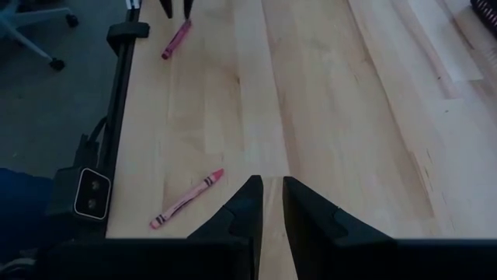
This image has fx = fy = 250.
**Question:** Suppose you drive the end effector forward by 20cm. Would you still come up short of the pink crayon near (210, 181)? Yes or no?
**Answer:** no

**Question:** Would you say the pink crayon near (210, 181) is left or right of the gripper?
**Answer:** left

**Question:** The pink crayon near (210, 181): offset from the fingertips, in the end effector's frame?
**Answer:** 5.4cm to the left, 8.1cm down, 14.7cm forward

